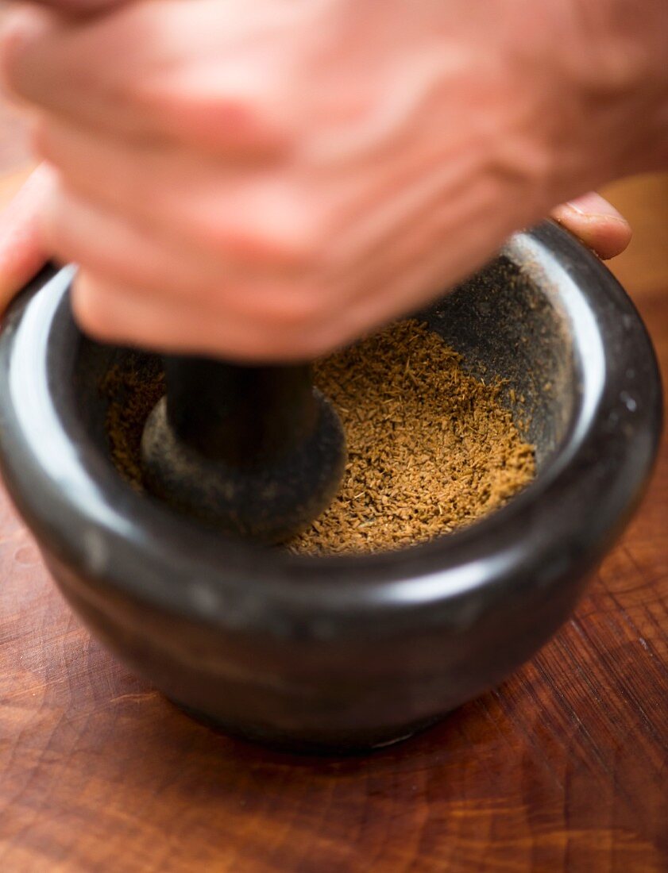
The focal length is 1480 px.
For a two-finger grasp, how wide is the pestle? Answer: 4.2 cm
